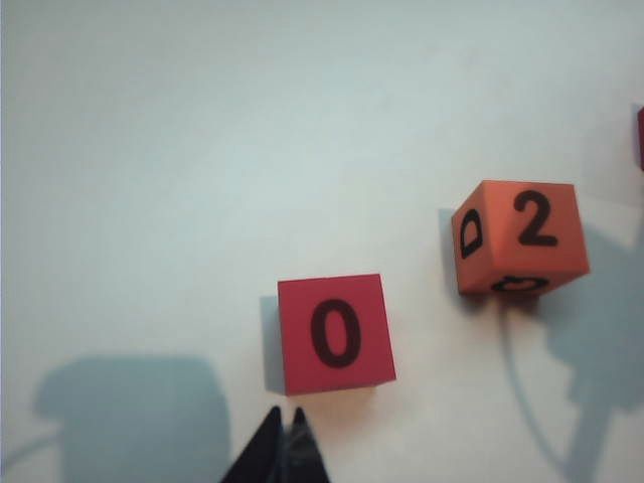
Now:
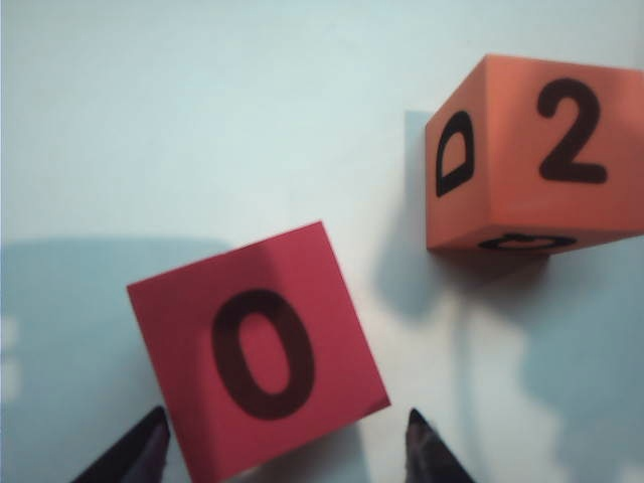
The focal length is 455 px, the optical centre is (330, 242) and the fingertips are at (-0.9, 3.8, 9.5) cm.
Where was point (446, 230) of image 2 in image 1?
[469, 278]
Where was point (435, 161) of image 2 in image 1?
[459, 237]
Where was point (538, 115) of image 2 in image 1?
[515, 210]
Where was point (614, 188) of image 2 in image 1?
[563, 248]
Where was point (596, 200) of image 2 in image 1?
[553, 255]
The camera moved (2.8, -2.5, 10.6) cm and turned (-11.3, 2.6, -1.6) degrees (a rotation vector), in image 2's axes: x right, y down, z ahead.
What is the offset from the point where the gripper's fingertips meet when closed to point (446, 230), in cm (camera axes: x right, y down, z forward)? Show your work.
Match in image 1: (469, 278)
Lens distortion: small
With the camera's turn undone = (469, 278) rotated by (11.3, -2.6, 1.6) degrees = (447, 192)
Disparity in y = 192 - 230 = -38 px
Pixels from centre = 192 - 242 = -50 px
Depth = (focal length · move down - pixels from centre · move ahead) / disparity = (455 · (-2.5) - (-50) · 10.6) / (-38) = (-1137.5 - (-530)) / (-38) = -607.5 / (-38) = 16.0 cm
Right of the camera = (x - centre x) · depth / focal length = (446 - 330) · 16.0 / 455 = 4.1 cm
Down from the camera = (y - centre y) · depth / focal length = (230 - 242) · 16.0 / 455 = -0.4 cm
From the fingertips = (right, down, depth) - fingertips = (4.1, -0.4, 16.0) - (-0.9, 3.8, 9.5) = (5.0, -4.2, 6.5) cm
Would closing now pinch that exact spot? no
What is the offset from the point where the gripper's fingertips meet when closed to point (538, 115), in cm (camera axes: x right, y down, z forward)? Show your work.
Match in image 1: (515, 210)
Lens distortion: small
With the camera's turn undone = (515, 210) rotated by (11.3, -2.6, 1.6) degrees = (499, 124)
Disparity in x = 499 - 538 = -39 px
Pixels from centre = 499 - 330 = 169 px
Depth = (focal length · move right - pixels from centre · move ahead) / disparity = (455 · 2.8 - 169 · 10.6) / (-39) = (1274 - 1791.4) / (-39) = -517.4 / (-39) = 13.3 cm
Right of the camera = (x - centre x) · depth / focal length = (538 - 330) · 13.3 / 455 = 6.1 cm
Down from the camera = (y - centre y) · depth / focal length = (115 - 242) · 13.3 / 455 = -3.7 cm
From the fingertips = (right, down, depth) - fingertips = (6.1, -3.7, 13.3) - (-0.9, 3.8, 9.5) = (7.0, -7.5, 3.8) cm
Would closing now pinch that exact spot? no
